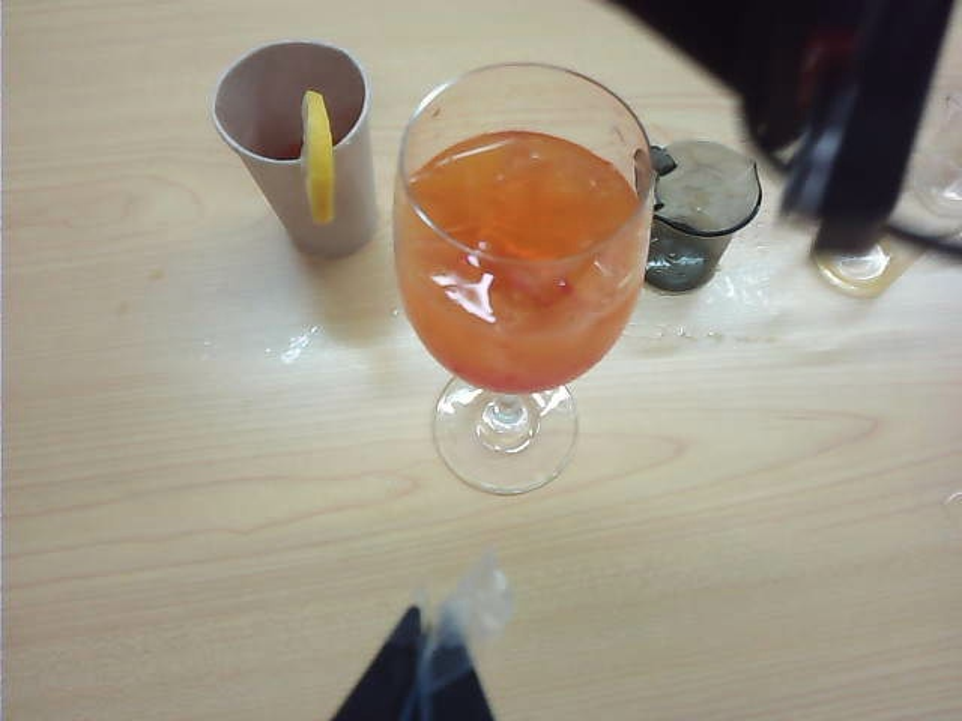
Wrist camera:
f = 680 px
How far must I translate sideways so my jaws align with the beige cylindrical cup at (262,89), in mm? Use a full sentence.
To line the gripper up with the beige cylindrical cup at (262,89), it needs to move 109 mm to the left.
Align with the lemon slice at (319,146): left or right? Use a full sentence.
To line up with the lemon slice at (319,146), the gripper must shift left.
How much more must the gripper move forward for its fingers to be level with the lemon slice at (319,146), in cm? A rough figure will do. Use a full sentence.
Measured along the approach axis, the fingertips are short of the lemon slice at (319,146) by 22 cm.
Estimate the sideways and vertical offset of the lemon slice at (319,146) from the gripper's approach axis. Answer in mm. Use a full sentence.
The in-plane displacement from the gripper axis to the lemon slice at (319,146) amounts to 63 mm to the left and 22 mm up.
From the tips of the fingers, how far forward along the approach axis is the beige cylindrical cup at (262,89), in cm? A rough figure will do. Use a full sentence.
Along where the gripper points, the separation between its tips and the beige cylindrical cup at (262,89) is 30 cm.
